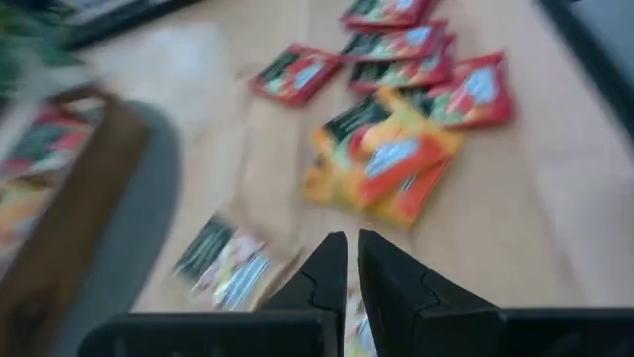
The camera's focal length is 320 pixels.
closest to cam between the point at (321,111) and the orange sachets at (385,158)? The orange sachets at (385,158).
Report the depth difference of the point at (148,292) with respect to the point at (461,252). 56 millimetres.
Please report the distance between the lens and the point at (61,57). 428 millimetres.
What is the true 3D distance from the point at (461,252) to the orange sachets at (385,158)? 64 millimetres.
